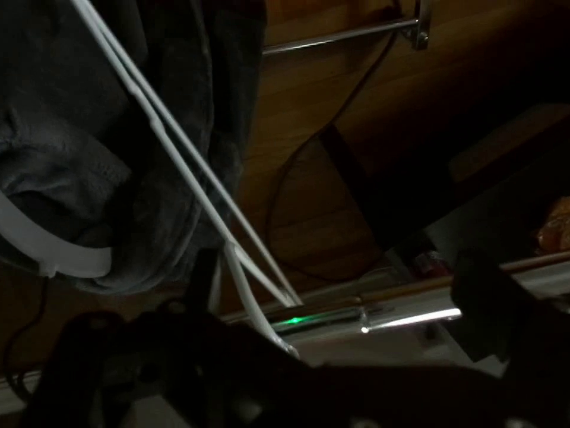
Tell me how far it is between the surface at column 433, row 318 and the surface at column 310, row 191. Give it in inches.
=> 39.1
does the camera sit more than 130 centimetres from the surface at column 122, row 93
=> Nope
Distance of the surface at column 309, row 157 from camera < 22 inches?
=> Nope
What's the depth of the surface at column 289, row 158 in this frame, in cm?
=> 113.6
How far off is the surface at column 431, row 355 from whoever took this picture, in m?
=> 1.222
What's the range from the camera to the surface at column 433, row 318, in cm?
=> 23.3
